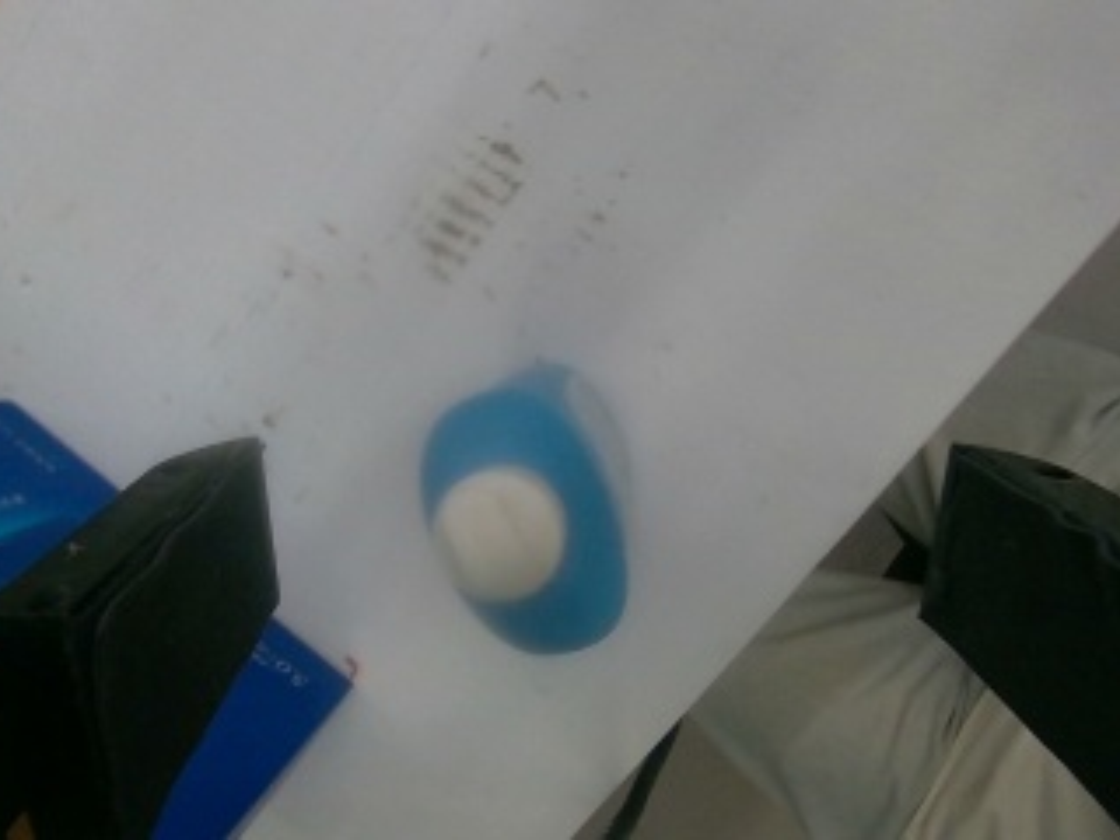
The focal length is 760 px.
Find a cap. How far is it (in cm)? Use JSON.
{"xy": [498, 530], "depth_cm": 17.9}
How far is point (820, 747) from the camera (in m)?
0.487
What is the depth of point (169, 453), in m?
0.401
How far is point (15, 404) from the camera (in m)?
0.410
